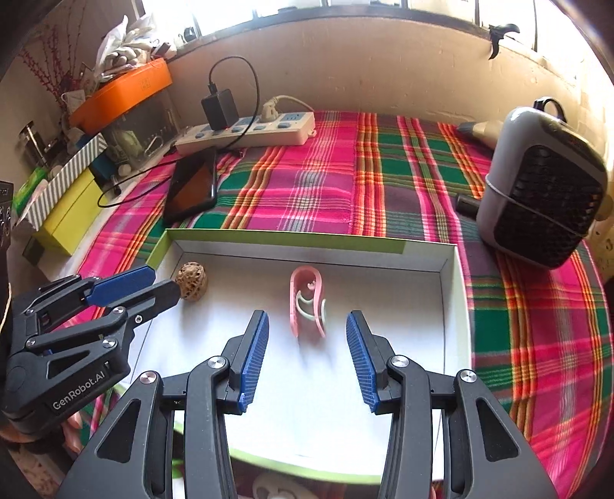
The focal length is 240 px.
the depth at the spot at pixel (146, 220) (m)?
0.266 metres
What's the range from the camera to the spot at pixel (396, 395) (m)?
0.065 metres
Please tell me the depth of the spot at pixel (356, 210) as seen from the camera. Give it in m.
0.216 metres
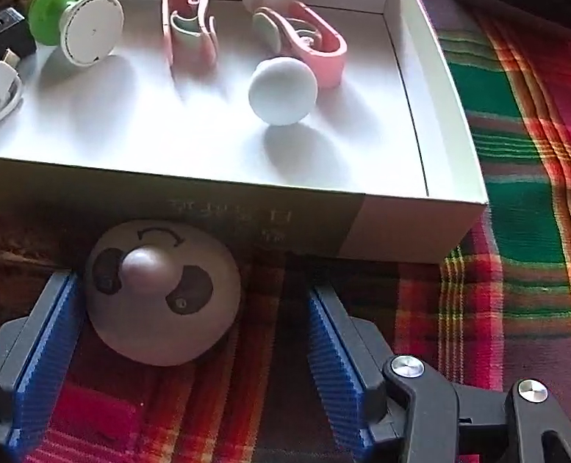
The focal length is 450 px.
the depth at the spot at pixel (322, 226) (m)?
0.126 metres
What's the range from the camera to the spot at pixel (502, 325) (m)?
0.137 metres
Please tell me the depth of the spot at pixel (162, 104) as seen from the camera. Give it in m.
0.169 metres
